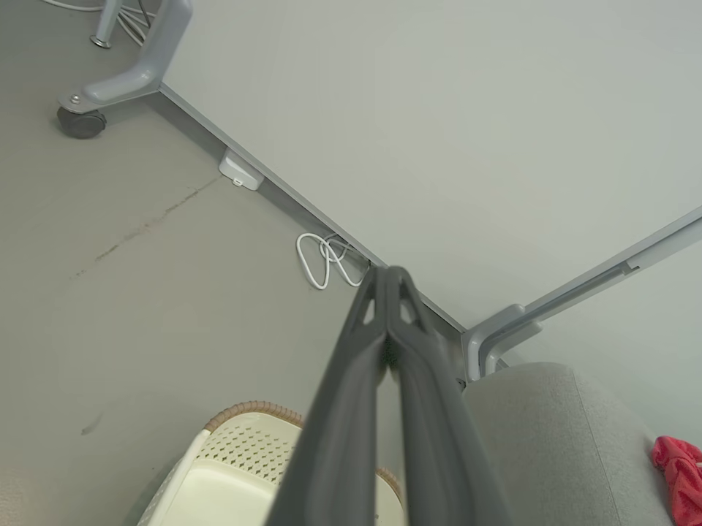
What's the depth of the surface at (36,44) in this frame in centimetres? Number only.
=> 69.0
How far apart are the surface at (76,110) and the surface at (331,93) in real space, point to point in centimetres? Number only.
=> 41.1
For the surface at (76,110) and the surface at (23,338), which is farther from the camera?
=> surface at (76,110)
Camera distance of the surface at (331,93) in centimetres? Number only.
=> 66.5
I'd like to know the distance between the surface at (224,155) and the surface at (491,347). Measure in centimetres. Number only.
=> 81.6
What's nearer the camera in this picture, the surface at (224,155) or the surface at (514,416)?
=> surface at (514,416)
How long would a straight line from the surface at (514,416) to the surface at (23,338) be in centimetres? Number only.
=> 67.9
